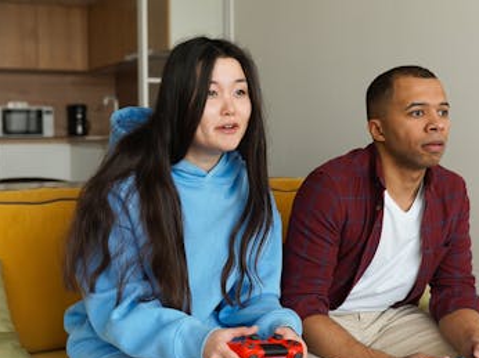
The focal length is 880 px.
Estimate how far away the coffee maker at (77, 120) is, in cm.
656.6
